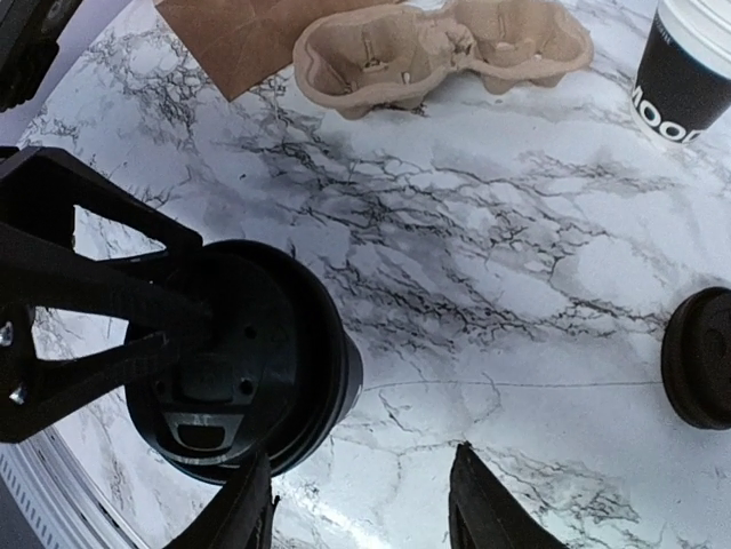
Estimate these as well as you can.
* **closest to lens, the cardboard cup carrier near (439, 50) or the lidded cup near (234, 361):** The lidded cup.
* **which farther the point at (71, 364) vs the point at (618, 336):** The point at (618, 336).
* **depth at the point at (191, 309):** 107 mm.
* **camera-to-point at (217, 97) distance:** 322 mm.
